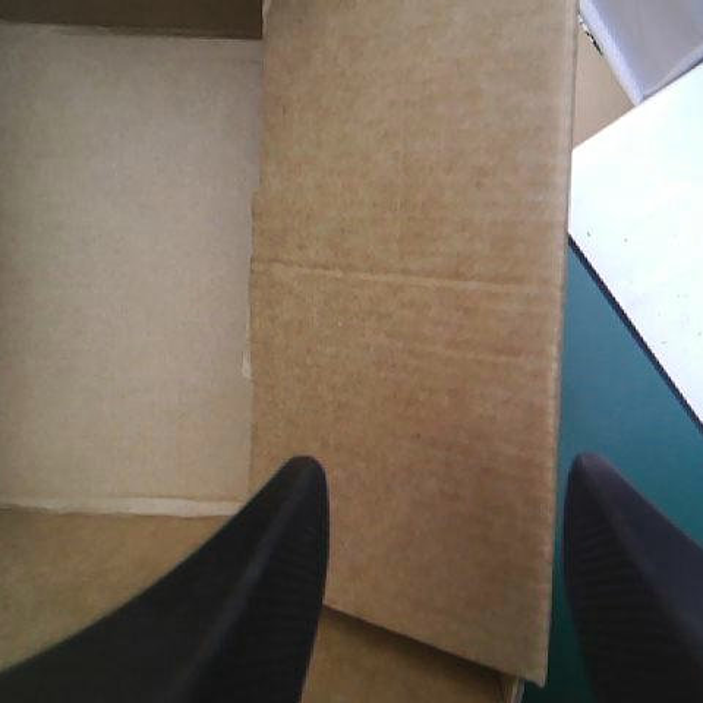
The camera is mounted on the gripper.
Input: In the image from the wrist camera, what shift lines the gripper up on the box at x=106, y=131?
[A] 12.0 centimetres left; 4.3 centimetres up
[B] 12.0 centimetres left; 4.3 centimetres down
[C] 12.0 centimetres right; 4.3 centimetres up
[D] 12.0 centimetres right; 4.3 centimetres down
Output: A
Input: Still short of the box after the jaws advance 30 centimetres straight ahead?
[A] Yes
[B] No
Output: B
